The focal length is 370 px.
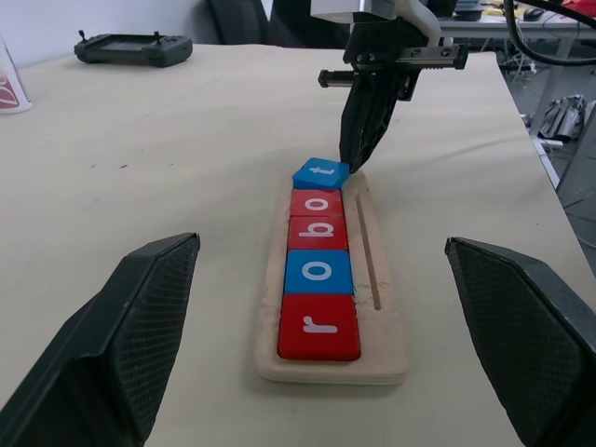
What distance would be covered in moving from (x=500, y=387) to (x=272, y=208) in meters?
0.203

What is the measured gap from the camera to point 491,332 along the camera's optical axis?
0.079 meters

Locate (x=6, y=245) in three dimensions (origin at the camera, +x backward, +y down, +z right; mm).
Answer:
(-239, 12, -193)

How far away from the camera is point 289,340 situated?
161 mm

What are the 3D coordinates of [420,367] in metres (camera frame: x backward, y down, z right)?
(-0.160, 0.062, 0.053)

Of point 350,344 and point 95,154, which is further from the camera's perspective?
point 95,154

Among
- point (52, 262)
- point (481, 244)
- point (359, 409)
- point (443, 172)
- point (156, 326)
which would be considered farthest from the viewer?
point (443, 172)

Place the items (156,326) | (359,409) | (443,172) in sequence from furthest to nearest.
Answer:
(443,172) > (359,409) > (156,326)

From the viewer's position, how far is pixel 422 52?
23.8cm

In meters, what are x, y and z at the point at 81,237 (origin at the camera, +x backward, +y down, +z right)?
(-0.243, 0.008, -0.145)

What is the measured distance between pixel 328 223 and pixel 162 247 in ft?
0.515

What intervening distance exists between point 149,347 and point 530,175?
331mm

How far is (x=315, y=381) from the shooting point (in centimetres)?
15.6

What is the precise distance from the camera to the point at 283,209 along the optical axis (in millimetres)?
257

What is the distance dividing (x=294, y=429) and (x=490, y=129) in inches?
14.38

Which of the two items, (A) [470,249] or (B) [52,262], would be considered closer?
(A) [470,249]

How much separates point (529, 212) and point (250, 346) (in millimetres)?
216

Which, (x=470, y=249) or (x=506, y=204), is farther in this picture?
(x=506, y=204)

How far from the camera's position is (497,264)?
0.079 m

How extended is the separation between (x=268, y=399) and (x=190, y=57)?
0.681 meters

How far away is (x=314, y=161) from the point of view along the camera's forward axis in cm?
28.9

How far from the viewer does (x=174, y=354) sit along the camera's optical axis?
83 mm

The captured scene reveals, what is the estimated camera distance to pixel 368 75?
0.838ft
